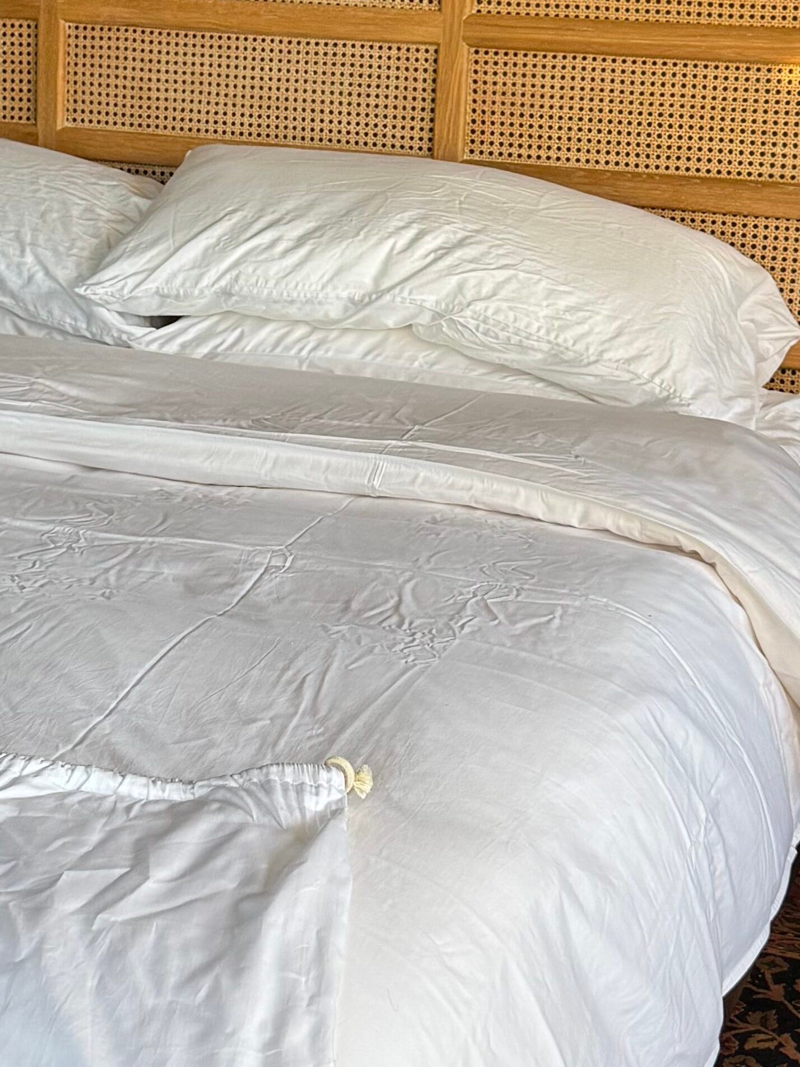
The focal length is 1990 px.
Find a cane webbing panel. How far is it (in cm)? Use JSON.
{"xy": [251, 88], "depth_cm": 254.8}
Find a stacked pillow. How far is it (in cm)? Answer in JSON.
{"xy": [342, 353], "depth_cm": 219.6}
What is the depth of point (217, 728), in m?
1.479
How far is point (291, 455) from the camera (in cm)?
184.3
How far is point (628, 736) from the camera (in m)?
1.540
